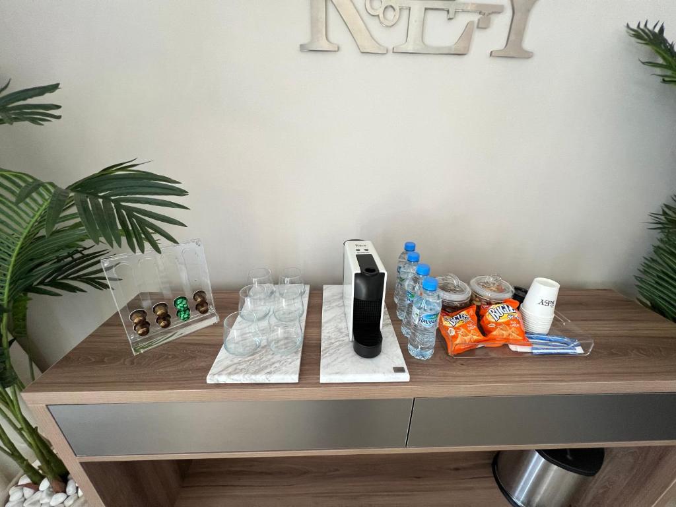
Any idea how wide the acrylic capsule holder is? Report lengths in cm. ~20.8 cm
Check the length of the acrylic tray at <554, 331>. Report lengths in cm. ~29.9 cm
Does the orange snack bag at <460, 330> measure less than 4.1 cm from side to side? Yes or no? no
